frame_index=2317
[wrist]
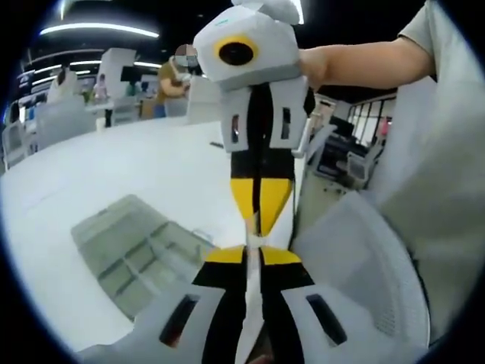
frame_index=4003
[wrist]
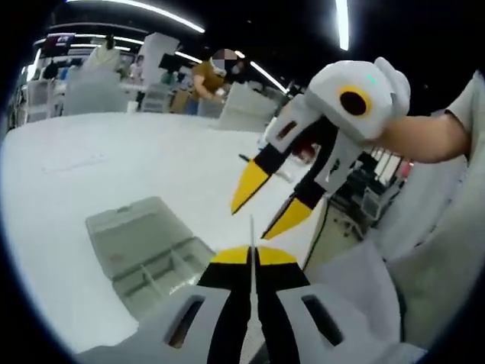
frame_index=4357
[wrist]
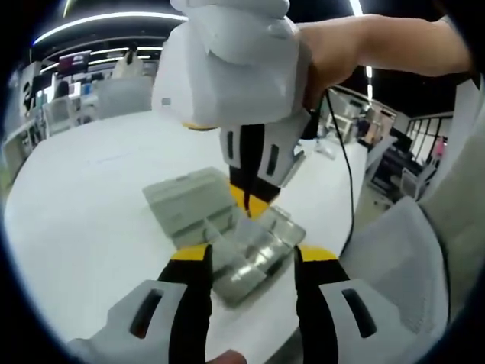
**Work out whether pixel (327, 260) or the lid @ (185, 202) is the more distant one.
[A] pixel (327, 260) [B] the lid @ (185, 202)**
[B] the lid @ (185, 202)

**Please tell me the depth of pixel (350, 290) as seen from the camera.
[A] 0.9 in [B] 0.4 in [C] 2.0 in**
[C] 2.0 in

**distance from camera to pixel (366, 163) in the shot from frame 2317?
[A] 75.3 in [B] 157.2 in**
[A] 75.3 in

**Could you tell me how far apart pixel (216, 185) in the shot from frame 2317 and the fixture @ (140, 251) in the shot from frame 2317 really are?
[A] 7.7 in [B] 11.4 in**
[B] 11.4 in

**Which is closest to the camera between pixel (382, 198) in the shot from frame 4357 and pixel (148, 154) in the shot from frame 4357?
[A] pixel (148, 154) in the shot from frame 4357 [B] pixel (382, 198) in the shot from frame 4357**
[A] pixel (148, 154) in the shot from frame 4357

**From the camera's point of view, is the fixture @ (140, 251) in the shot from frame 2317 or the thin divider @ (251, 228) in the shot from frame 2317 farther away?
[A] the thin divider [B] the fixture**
[B] the fixture

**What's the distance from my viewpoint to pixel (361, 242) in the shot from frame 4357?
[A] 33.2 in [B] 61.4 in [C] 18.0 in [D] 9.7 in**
[D] 9.7 in

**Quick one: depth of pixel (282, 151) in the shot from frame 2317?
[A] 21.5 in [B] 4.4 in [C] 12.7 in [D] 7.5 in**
[B] 4.4 in

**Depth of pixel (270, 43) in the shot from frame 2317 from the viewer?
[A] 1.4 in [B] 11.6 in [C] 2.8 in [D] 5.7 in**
[C] 2.8 in

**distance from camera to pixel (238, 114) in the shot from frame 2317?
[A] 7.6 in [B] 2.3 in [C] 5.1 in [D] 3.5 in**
[C] 5.1 in

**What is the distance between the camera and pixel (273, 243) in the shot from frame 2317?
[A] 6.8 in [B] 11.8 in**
[B] 11.8 in

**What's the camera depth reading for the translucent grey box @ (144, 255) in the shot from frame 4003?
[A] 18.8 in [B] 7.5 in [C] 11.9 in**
[B] 7.5 in

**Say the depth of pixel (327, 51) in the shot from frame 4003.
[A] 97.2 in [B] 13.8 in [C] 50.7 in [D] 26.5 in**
[A] 97.2 in

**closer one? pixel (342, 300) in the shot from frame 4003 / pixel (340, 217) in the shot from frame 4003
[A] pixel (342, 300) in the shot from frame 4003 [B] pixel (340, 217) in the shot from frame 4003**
[A] pixel (342, 300) in the shot from frame 4003

